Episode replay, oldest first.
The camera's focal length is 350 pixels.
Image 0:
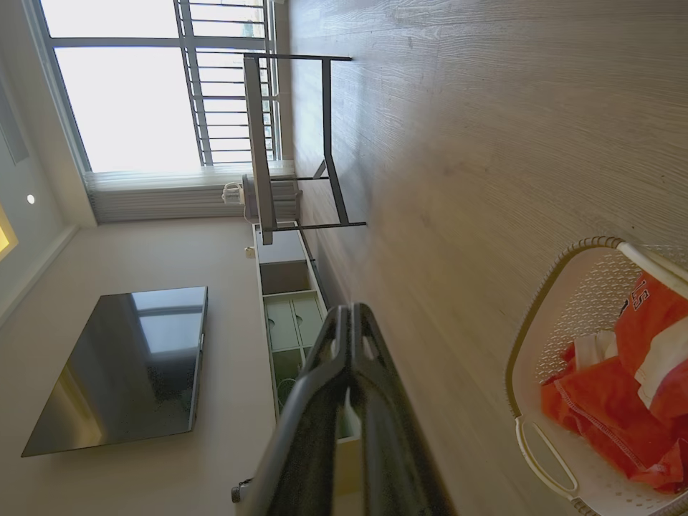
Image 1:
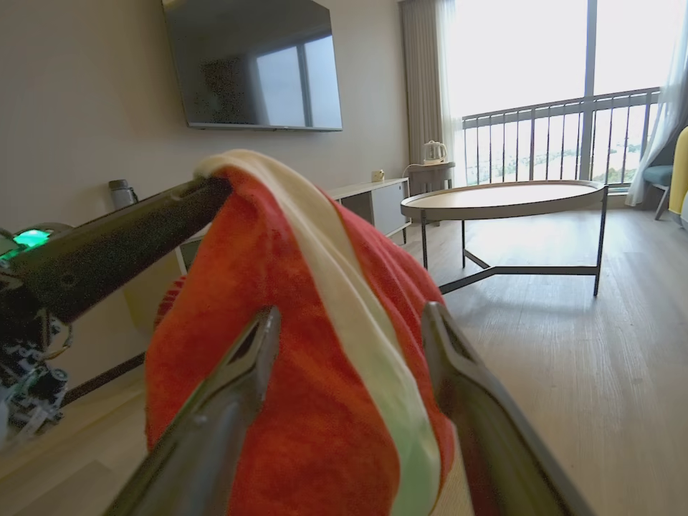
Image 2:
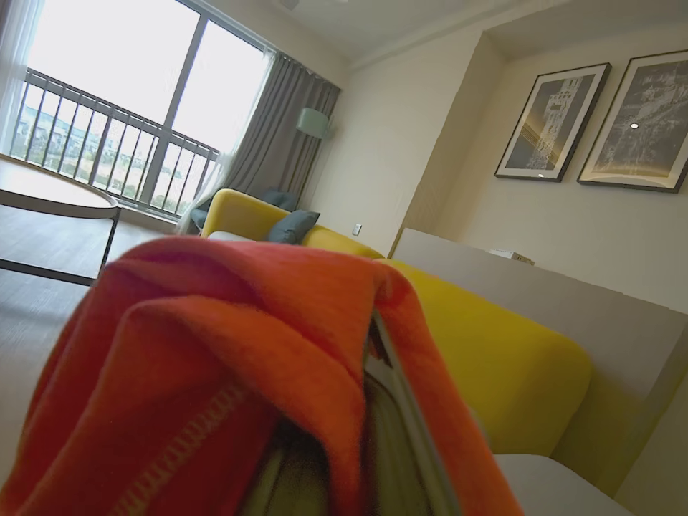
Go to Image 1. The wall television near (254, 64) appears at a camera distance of 5.4 ft.
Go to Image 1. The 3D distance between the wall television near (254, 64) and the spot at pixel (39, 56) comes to 2.8 ft.
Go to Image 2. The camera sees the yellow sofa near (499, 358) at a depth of 3.4 ft.
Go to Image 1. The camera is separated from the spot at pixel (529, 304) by 4.6 ft.
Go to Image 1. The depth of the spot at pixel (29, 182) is 3.4 ft.
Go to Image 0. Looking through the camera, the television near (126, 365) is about 5.8 ft away.
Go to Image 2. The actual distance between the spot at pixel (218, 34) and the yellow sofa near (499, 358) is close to 11.2 ft.
